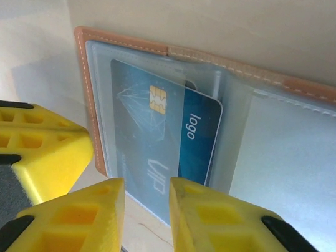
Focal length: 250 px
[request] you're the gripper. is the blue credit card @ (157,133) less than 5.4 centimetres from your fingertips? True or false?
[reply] True.
